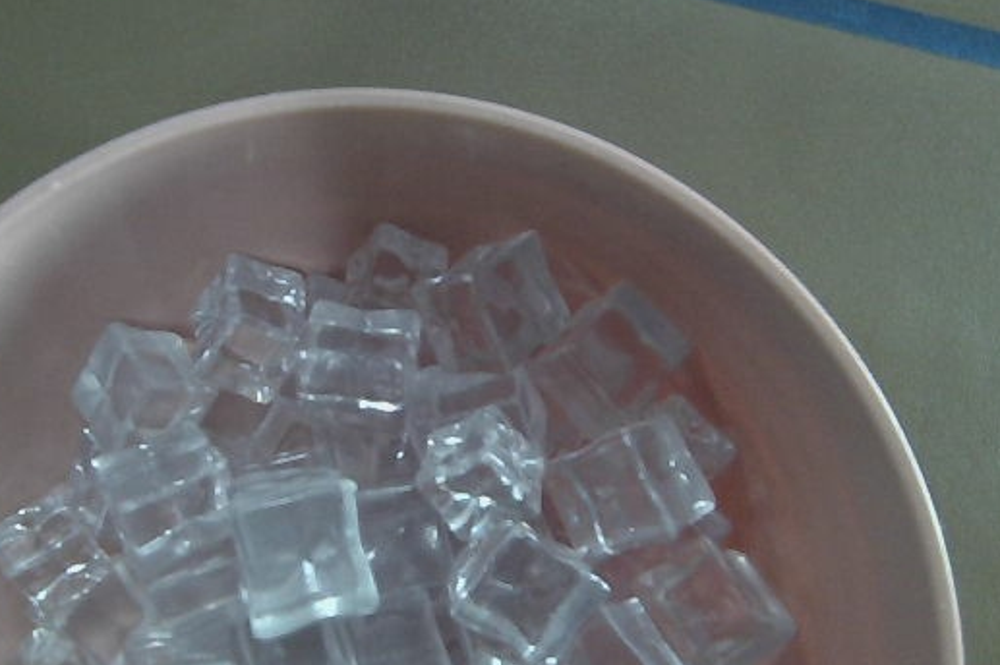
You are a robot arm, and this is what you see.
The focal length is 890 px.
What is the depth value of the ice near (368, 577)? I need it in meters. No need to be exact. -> 0.19 m
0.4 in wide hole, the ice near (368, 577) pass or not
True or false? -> false
